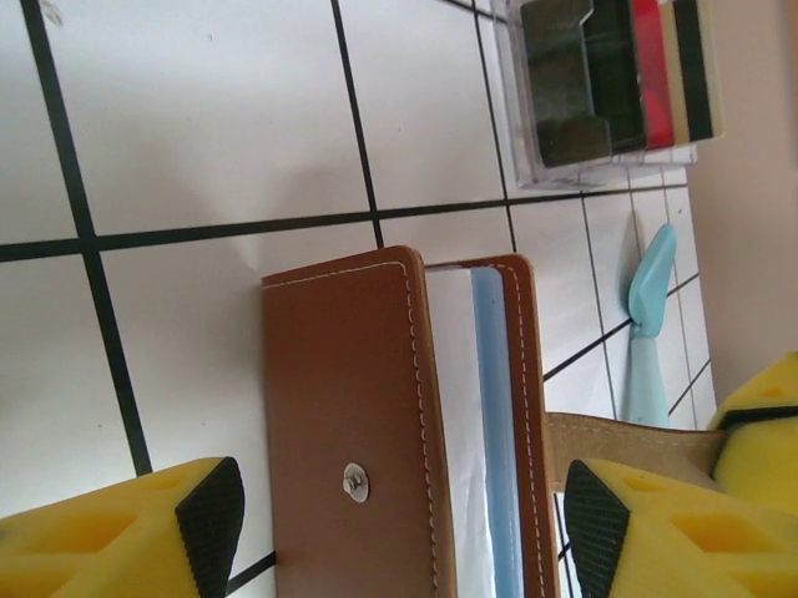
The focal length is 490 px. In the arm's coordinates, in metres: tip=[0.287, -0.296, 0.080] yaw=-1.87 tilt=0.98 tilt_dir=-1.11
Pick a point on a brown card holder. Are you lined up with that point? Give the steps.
Brown card holder: at (347, 336)
Going straight down, the gripper lands at: (222, 445)
Error right in the image ≈ 0.006 m
Error up in the image ≈ 0.029 m
Image right, in the arm's axes = (cos(yaw), sin(yaw)) = (cos(-1.87), sin(-1.87)) = (-0.295, -0.956)
Image up, in the arm's axes = (-sin(yaw), cos(yaw)) = (0.956, -0.295)
Move = error right × image right + error up × image up = 0.006 × (-0.295, -0.956) + 0.029 × (0.956, -0.295) = (0.026, -0.014) m
Goal = tip + move = (0.287, -0.296) + (0.026, -0.014) = (0.313, -0.310) m
Distance to move = √(0.026² + (-0.014)²) = 0.030 m
Lined up (within 0.02 m)? 0.030 ≥ 0.02, so no
